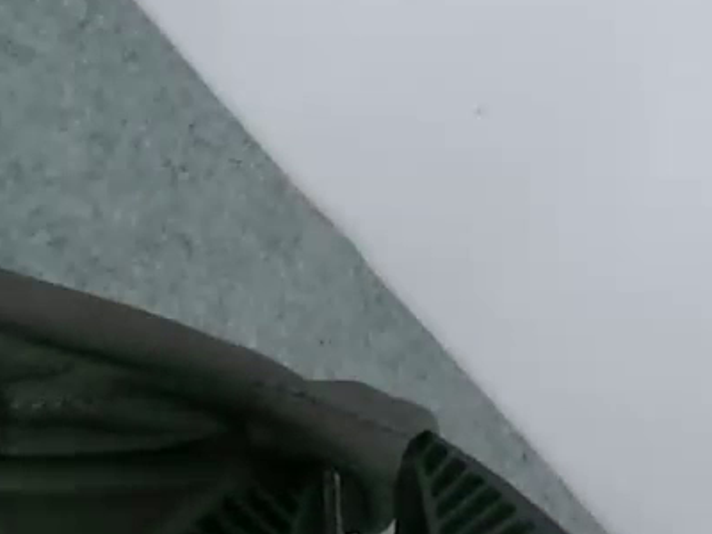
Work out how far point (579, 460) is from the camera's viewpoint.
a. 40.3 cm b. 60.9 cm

b

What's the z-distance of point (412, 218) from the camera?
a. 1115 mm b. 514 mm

b

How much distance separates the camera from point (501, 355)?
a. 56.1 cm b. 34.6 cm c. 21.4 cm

a

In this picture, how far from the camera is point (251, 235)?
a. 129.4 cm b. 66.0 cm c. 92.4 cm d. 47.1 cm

d

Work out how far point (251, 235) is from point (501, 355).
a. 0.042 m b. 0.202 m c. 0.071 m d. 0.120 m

b

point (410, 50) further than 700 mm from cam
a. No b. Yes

a

